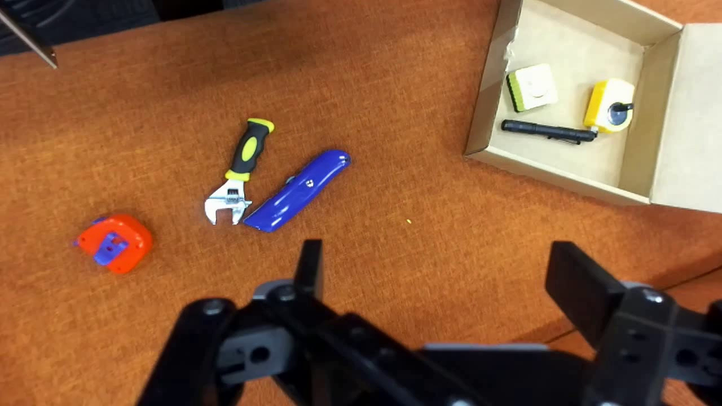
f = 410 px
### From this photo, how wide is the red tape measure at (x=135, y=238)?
0.06 m

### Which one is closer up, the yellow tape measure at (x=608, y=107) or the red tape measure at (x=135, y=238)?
The red tape measure

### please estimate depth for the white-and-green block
0.52 m

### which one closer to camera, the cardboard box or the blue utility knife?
The blue utility knife

